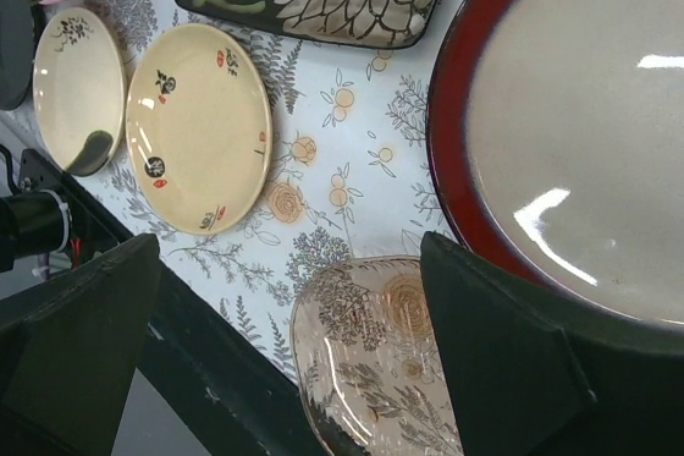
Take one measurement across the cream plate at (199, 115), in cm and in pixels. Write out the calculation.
True size ≈ 14.9 cm
Opposite edges: (199, 25), (199, 234)
Size in pixels = 234 - 25 = 209 px
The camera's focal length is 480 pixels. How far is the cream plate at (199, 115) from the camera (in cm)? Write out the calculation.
Depth = focal length · true size / size in pixels = 480 · 14.9 / 209 = 34.2 cm
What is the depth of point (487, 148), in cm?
23.3
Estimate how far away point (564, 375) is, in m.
0.070
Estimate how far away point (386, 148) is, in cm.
27.6
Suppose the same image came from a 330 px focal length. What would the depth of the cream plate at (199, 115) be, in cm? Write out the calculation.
Depth = focal length · true size / size in pixels = 330 · 14.9 / 209 = 23.5 cm
